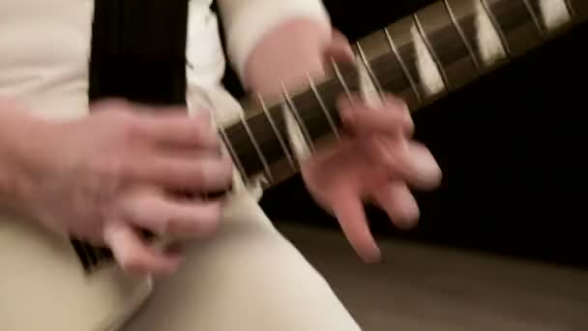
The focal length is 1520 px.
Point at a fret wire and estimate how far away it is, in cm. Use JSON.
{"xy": [277, 132], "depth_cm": 98.1}
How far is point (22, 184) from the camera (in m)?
0.957
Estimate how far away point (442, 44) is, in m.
0.931
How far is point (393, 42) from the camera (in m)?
0.945
